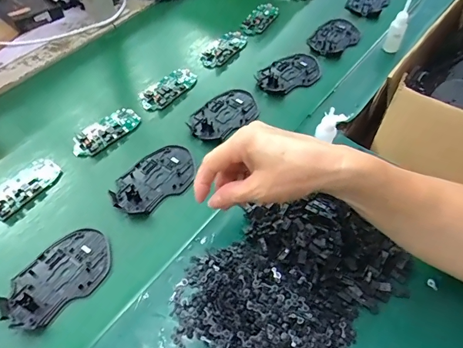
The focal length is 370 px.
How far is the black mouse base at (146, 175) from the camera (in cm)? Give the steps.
Edge pixels: (113, 206), (192, 157)
Actual size ≈ 11.6 cm
Size in pixels = √((192 − 113)² + (206 − 157)²) = 93 px
Depth = focal length × actual size / size in pixels = 370 × 11.6 / 93 = 46.2 cm
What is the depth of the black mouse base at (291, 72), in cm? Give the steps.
Edge pixels: (257, 85), (318, 64)
Actual size ≈ 10.2 cm
Size in pixels = √((318 − 257)² + (85 − 64)²) = 65 px
Depth = focal length × actual size / size in pixels = 370 × 10.2 / 65 = 58.1 cm
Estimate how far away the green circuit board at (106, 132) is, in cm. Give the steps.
Edge pixels: (72, 152), (135, 112)
Actual size ≈ 10.4 cm
Size in pixels = √((135 − 72)² + (152 − 112)²) = 75 px
Depth = focal length × actual size / size in pixels = 370 × 10.4 / 75 = 51.3 cm
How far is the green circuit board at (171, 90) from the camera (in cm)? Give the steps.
Edge pixels: (142, 107), (194, 73)
Actual size ≈ 9.5 cm
Size in pixels = √((194 − 142)² + (107 − 73)²) = 62 px
Depth = focal length × actual size / size in pixels = 370 × 9.5 / 62 = 56.7 cm
